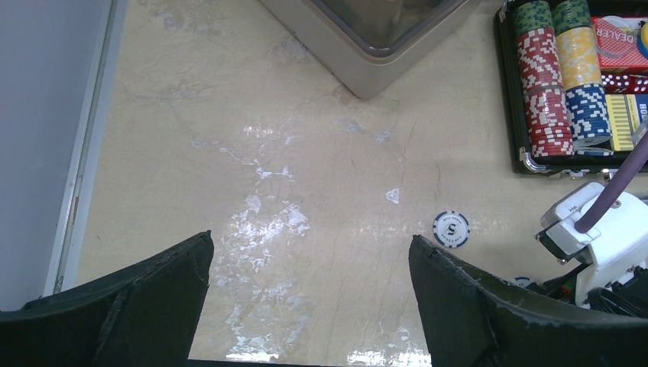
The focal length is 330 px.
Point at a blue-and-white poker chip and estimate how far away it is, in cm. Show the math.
Position in the image: (451, 227)
Edges: (433, 229), (469, 229)
Apparent span = 469 - 433 = 36 px
Real span ≈ 4.0 cm
Distance from the camera = focal length × real span / apparent span = 330 × 4.0 / 36 = 36.7 cm
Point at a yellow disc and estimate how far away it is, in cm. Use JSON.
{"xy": [577, 40], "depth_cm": 35.3}
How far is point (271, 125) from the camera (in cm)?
37.9
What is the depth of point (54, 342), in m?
0.060
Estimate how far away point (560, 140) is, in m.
0.329
